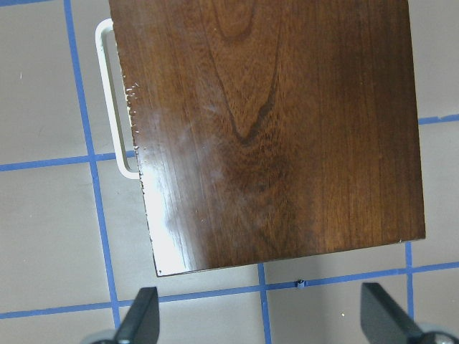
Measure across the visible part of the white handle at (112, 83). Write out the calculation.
Real span: about 16.2 cm
Edges: (101, 22), (129, 178)
Apparent span = sqrt((129 - 101)^2 + (178 - 22)^2) = 158 px
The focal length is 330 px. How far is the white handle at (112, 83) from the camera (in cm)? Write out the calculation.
Distance from the camera = focal length * real span / apparent span = 330 * 16.2 / 158 = 33.8 cm
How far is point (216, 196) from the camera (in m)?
0.307
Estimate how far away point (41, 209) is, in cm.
51.7
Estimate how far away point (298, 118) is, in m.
0.299
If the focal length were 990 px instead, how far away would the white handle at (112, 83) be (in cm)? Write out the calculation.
Distance from the camera = focal length * real span / apparent span = 990 * 16.2 / 158 = 101.5 cm
